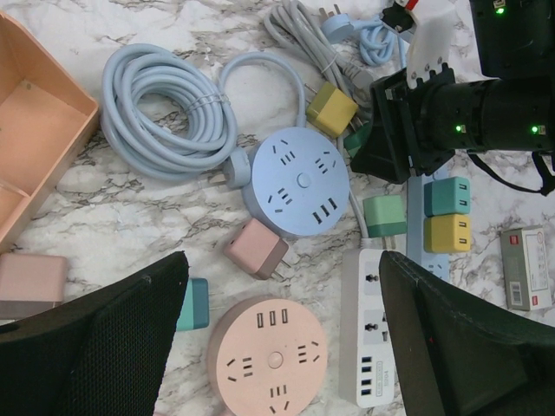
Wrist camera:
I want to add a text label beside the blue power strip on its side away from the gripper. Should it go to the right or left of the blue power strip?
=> right
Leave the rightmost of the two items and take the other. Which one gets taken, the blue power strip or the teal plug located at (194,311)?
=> the teal plug
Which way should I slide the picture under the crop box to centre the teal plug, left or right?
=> right
